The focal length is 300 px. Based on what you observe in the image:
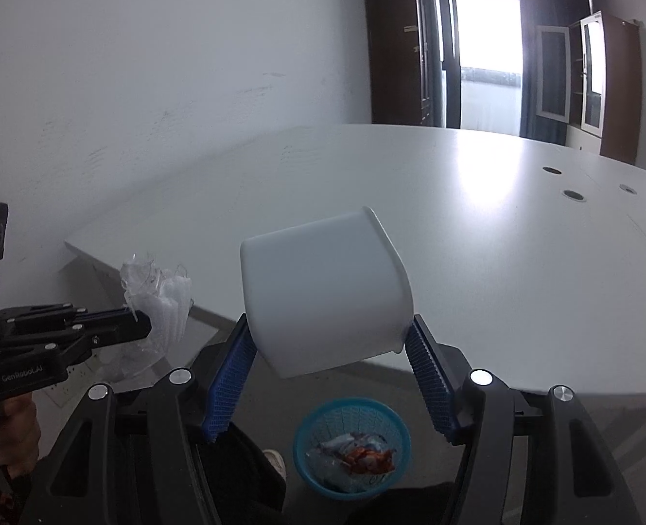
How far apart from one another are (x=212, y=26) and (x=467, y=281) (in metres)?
1.118

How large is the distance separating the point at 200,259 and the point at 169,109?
67.1cm

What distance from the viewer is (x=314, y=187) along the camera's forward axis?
1.859 feet

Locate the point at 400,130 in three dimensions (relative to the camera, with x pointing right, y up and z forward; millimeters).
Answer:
(298, 510, 1049)

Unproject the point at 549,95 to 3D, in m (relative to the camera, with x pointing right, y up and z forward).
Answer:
(2.349, 1.701, 2.052)

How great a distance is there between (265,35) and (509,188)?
1.158 meters

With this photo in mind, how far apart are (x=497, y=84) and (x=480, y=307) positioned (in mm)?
3589

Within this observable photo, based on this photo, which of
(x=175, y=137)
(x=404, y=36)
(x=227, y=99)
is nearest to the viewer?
(x=175, y=137)

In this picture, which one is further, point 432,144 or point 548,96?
point 548,96

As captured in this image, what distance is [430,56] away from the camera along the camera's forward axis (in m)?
2.415

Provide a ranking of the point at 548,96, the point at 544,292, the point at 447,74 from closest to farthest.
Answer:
the point at 544,292 < the point at 548,96 < the point at 447,74

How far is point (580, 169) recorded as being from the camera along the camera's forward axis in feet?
2.025

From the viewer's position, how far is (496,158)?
682mm

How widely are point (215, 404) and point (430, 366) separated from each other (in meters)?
0.066

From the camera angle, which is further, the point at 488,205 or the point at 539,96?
the point at 539,96

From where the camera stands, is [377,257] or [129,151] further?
[129,151]

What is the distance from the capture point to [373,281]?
0.336 feet

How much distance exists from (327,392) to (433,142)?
909mm

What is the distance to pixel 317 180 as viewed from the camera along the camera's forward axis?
1.955 feet

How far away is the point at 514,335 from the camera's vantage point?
8.69 inches

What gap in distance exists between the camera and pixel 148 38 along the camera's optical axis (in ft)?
1.889

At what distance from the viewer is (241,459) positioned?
1.416 feet

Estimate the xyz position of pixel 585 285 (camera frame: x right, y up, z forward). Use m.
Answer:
(0.310, -0.033, 0.250)
